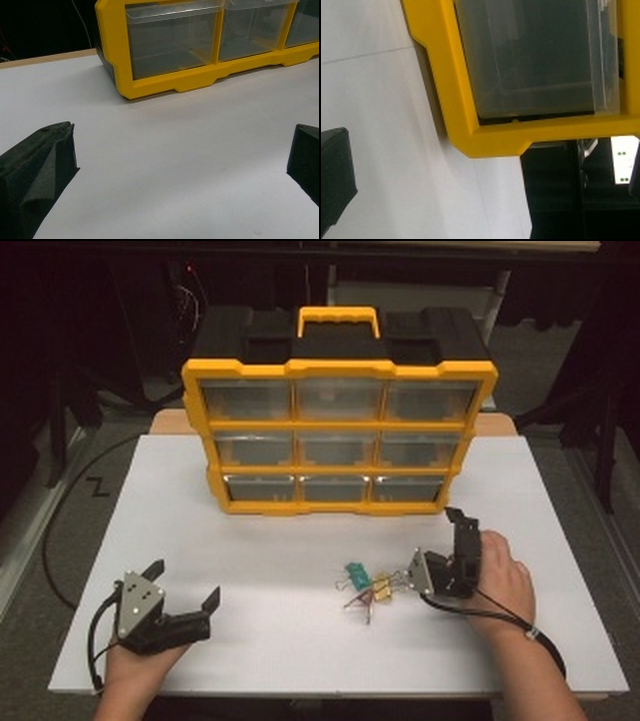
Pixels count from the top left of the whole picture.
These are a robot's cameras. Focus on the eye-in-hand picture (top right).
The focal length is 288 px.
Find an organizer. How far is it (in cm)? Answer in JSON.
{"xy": [532, 65], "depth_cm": 15.4}
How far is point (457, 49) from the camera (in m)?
0.159
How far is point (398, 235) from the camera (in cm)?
14.1
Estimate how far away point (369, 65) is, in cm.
13.0
